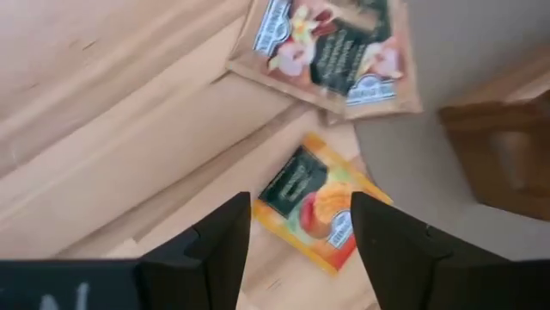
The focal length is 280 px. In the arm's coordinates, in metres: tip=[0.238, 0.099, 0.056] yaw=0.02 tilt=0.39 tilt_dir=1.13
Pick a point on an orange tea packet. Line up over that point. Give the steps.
Orange tea packet: pixel (302, 205)
Going straight down, the gripper lands at: (274, 187)
Error right in the picture ~ 0.019 m
Error up in the picture ~ -0.012 m
Picture right, in the arm's axes = (cos(yaw), sin(yaw)) = (cos(0.02), sin(0.02)) = (1.000, 0.020)
Picture up, in the arm's axes = (-sin(yaw), cos(yaw)) = (-0.020, 1.000)
Move = error right * picture right + error up * picture up = 0.019 * (1.000, 0.020) + (-0.012) * (-0.020, 1.000) = (0.019, -0.012) m
New position = tip + move = (0.238, 0.099) + (0.019, -0.012) = (0.257, 0.087) m
Length of the move = sqrt(0.019**2 + (-0.012)**2) = 0.022 m
Lined up before the move (within 0.02 m)? 0.022 >= 0.02, so no
